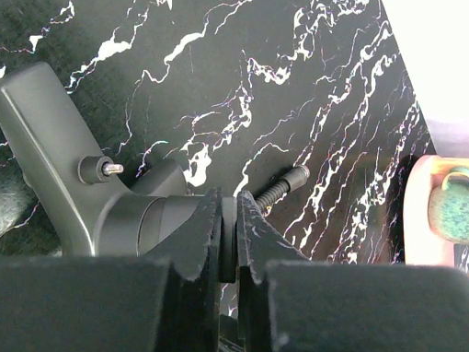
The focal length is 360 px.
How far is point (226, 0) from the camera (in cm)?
34.4
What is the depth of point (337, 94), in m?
0.47
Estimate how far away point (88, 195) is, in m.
0.19
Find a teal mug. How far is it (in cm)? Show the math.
Location: (465, 205)
Edge pixels: (464, 167), (464, 243)
Apparent span = 243 - 167 = 76 px
Physical span ≈ 12.4 cm
Depth = focal length × physical span / apparent span = 360 × 12.4 / 76 = 58.7 cm
